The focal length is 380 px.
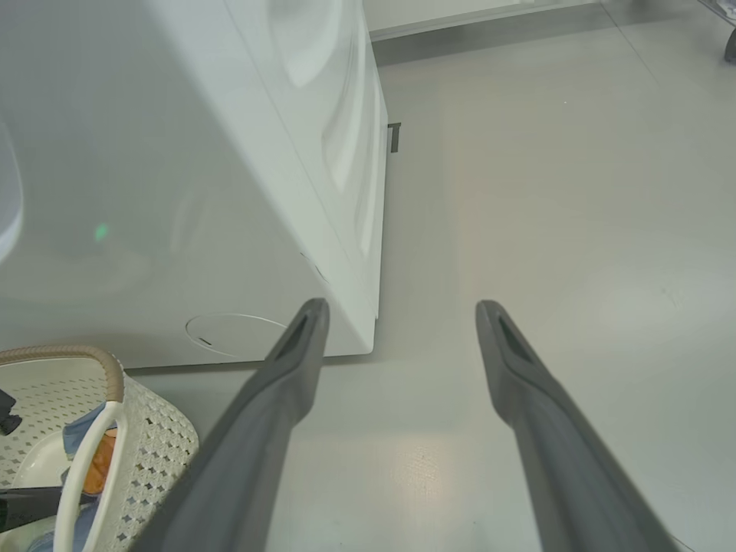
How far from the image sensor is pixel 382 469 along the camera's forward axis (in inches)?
12.88

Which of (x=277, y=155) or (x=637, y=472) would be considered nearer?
(x=277, y=155)

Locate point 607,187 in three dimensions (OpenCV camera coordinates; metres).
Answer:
(0.291, -0.108, 0.444)

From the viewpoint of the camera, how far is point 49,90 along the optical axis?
0.149 meters

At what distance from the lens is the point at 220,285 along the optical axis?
26.5 cm

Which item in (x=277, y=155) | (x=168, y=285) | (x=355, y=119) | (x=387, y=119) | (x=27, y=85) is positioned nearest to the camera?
(x=27, y=85)

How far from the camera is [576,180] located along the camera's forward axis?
0.460m

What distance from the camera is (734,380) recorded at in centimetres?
29.8

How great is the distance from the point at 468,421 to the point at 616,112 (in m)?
0.484

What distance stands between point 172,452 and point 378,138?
413mm

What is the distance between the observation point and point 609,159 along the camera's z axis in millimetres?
467

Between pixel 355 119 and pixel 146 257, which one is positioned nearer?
pixel 146 257

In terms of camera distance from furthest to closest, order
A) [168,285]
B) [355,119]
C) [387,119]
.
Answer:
[387,119], [355,119], [168,285]

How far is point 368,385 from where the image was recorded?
0.374 m

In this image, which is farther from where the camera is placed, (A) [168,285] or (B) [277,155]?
(A) [168,285]

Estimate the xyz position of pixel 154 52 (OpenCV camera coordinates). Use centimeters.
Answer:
(-7.7, -8.1, 13.7)

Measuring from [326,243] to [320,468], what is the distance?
20.8cm

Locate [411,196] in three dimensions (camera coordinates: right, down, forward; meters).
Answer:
(0.058, -0.108, 0.512)

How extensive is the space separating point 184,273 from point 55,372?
18.8cm

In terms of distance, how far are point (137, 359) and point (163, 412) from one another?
3.59 inches

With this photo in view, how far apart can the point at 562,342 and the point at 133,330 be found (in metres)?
0.387

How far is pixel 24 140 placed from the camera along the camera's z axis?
0.556 feet

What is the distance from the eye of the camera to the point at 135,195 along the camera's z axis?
0.643ft
